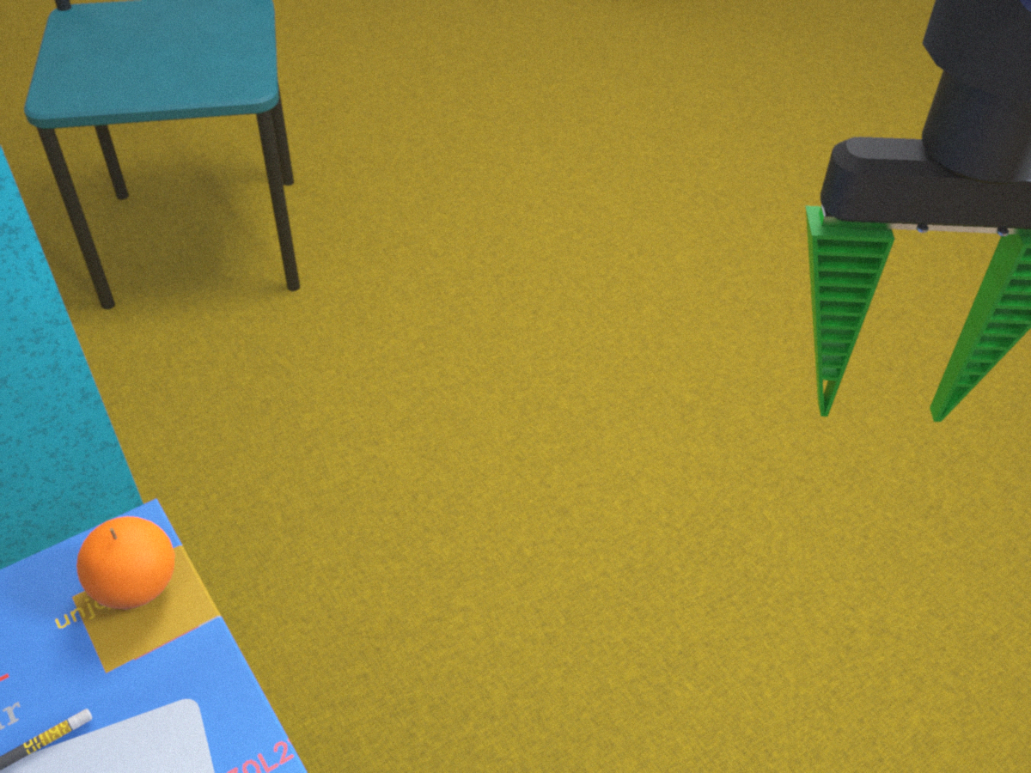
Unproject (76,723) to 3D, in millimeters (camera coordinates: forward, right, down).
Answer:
(641, -275, 212)

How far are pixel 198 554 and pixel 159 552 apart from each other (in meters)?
1.081

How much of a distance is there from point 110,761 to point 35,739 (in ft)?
0.158

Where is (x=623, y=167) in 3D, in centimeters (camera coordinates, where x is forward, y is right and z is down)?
(251.1, 26.5, -54.0)

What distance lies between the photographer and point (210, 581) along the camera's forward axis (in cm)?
167.5

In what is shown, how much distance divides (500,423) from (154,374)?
685mm

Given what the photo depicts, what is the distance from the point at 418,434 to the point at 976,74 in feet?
5.210

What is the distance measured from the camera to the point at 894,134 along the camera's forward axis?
264.3 cm

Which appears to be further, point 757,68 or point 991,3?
point 757,68

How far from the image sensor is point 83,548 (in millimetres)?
679

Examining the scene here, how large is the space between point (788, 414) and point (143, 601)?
1497 millimetres

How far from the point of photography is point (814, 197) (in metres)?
2.447

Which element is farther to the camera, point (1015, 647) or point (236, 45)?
point (236, 45)

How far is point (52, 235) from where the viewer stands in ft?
7.453

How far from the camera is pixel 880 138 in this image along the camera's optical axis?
427 millimetres

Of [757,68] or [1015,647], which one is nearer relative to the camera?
[1015,647]

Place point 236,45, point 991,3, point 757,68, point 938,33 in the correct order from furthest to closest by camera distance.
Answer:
1. point 757,68
2. point 236,45
3. point 938,33
4. point 991,3

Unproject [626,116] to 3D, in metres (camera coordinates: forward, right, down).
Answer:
(2.668, 0.291, -0.706)

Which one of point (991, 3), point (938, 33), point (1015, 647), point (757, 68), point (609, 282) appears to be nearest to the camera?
point (991, 3)

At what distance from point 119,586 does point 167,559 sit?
3.5 cm

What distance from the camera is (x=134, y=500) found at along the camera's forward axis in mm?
1113

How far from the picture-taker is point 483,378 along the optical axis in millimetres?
2007

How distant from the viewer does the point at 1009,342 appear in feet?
1.603
